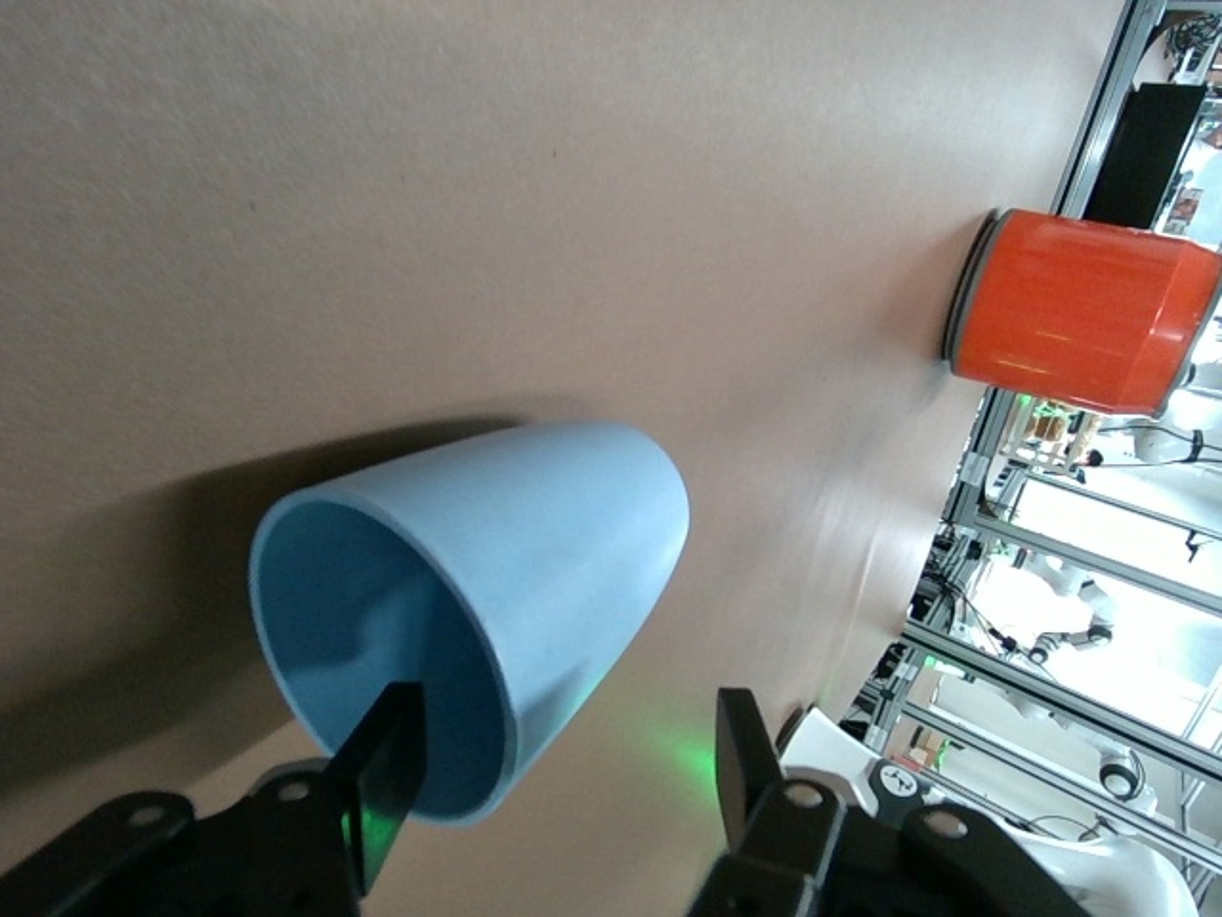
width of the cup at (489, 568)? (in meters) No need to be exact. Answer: 0.10
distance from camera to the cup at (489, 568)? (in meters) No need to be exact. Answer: 0.14
